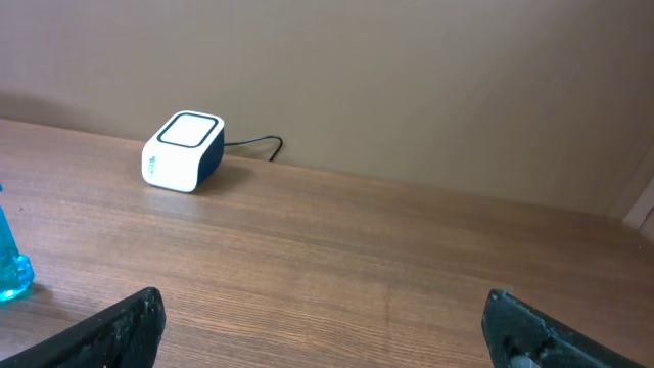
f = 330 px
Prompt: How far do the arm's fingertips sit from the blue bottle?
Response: 327 millimetres

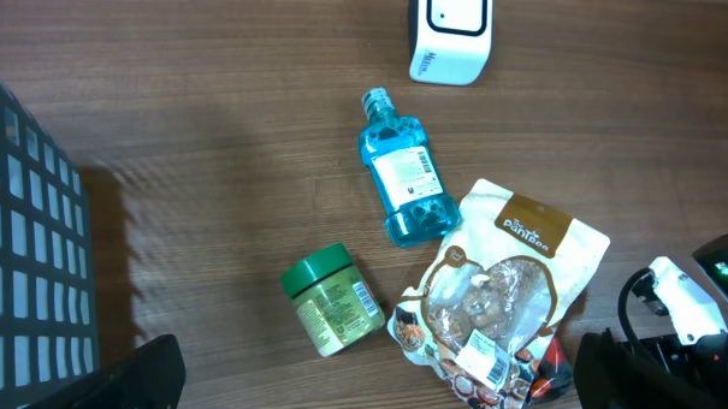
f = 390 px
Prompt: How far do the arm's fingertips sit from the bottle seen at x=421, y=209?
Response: 310 millimetres

